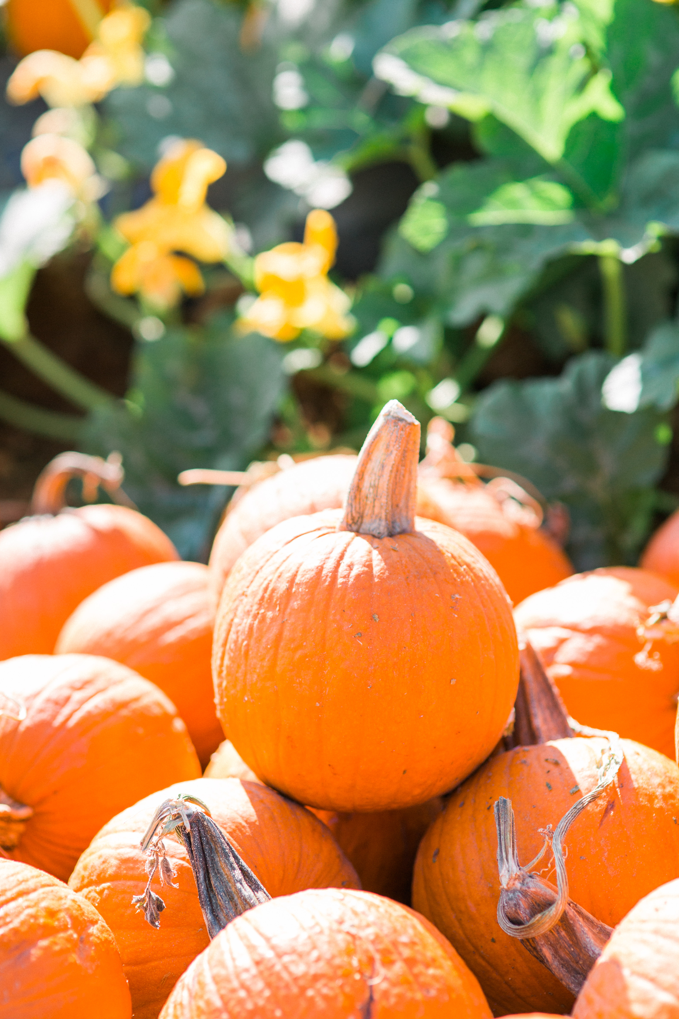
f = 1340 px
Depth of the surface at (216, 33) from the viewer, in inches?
From the viewpoint of this photo, the surface at (216, 33) is 51.1 inches away.
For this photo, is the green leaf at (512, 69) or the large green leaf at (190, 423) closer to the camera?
Of the green leaf at (512, 69) and the large green leaf at (190, 423), the one in front from the camera's view is the green leaf.
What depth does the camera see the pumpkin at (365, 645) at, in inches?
In this image, the depth of the pumpkin at (365, 645) is roughly 26.2 inches.
